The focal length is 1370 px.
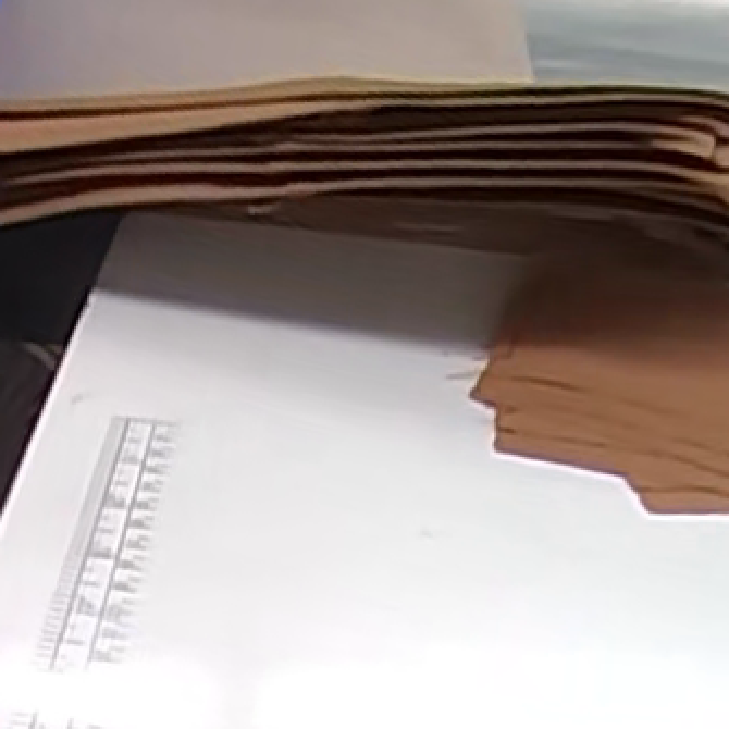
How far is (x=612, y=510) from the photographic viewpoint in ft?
1.523

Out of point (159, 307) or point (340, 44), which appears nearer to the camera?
point (159, 307)

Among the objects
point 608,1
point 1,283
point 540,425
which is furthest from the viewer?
point 608,1

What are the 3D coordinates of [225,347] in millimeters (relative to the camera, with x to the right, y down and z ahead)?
(-52, -7, 515)

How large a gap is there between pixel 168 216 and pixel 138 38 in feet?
0.954

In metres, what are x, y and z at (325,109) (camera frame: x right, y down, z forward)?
(-0.015, -0.100, 0.535)

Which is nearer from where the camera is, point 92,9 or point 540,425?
point 540,425

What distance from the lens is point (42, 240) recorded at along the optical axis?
55.1 cm

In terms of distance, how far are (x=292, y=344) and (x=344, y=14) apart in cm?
41.6

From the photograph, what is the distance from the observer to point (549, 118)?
0.516 metres

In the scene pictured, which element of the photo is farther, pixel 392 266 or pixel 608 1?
pixel 608 1

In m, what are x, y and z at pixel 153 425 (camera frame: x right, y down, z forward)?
(-0.072, 0.021, 0.466)

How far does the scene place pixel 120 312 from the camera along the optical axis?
0.527m

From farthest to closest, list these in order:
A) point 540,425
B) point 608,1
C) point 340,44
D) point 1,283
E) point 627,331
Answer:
point 608,1 → point 340,44 → point 1,283 → point 627,331 → point 540,425

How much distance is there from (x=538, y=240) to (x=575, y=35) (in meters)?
0.420

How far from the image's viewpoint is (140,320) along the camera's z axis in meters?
0.524

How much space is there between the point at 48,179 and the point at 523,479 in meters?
0.217

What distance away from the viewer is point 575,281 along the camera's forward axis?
0.572 m

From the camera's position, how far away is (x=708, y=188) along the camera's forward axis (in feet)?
1.676

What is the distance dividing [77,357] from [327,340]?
0.318 ft

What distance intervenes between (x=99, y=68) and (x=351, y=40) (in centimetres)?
16.3

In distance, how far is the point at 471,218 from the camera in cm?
58.1

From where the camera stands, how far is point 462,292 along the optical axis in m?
0.606
